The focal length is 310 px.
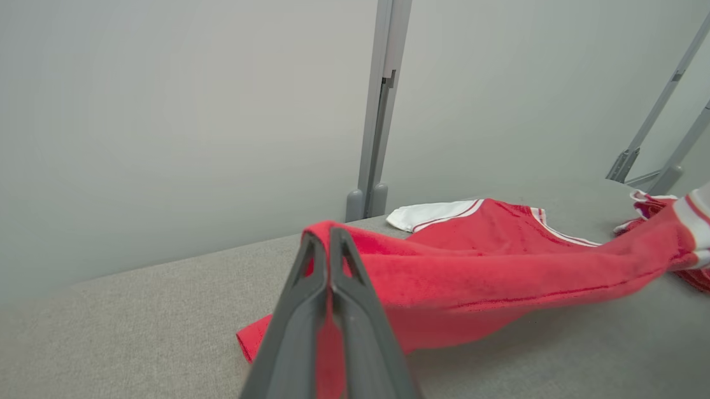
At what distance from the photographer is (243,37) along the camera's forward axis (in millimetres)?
475

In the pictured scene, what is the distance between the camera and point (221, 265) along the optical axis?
35.8cm

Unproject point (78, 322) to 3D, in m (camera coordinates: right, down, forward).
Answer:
(-0.277, 0.123, 0.280)

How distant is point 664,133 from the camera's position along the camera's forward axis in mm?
1101

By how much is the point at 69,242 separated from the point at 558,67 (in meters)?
1.127

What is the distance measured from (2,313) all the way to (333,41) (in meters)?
0.577

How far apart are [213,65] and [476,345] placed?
51.4 cm

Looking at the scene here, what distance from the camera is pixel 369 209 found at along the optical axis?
0.803 m

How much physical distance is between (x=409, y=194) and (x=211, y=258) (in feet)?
1.872

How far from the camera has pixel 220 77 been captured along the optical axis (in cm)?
48.9

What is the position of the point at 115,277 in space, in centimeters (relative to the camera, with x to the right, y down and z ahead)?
(-28.1, 9.2, 33.9)

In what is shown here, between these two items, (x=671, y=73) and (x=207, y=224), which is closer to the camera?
(x=207, y=224)

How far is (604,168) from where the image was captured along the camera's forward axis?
3.840 ft

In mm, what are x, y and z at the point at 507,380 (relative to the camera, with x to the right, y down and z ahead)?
(129, 154, 259)

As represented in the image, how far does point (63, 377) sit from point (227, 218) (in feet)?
1.348

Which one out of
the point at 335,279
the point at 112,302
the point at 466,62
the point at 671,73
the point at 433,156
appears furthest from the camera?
the point at 671,73

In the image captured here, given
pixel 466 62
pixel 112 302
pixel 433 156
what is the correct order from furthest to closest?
pixel 433 156 → pixel 466 62 → pixel 112 302

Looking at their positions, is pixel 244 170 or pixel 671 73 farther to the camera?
pixel 671 73

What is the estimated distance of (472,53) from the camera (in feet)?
2.211

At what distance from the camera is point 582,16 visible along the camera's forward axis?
0.736 meters

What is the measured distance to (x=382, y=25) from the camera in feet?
1.851

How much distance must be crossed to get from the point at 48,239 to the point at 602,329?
0.803 m

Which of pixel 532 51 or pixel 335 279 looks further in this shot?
pixel 532 51
